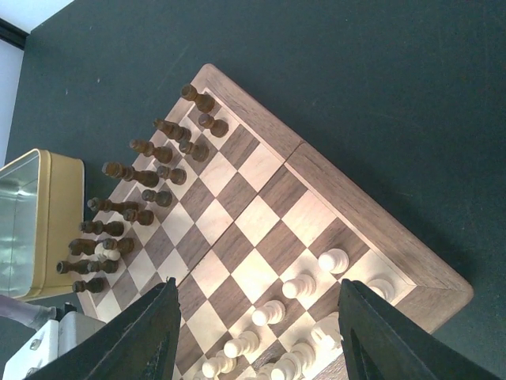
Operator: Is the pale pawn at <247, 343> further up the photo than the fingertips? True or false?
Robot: False.
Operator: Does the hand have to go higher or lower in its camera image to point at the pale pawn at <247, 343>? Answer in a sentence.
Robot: That's a move down.
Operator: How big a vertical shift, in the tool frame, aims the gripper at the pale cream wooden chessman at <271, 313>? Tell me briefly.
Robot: Should be 3.6 in down.
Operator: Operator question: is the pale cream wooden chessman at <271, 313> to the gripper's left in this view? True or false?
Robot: false
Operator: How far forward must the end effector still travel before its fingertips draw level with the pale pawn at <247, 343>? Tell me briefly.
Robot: 3.1 in in the pointing direction.
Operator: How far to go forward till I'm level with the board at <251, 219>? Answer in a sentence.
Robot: The board at <251, 219> is 5.5 in ahead.
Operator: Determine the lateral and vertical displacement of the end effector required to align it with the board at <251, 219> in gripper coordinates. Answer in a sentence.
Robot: It's 0.1 in left and 2.2 in down.
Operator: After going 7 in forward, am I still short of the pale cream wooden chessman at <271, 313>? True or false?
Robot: false
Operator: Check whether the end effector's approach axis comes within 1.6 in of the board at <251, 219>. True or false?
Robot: false
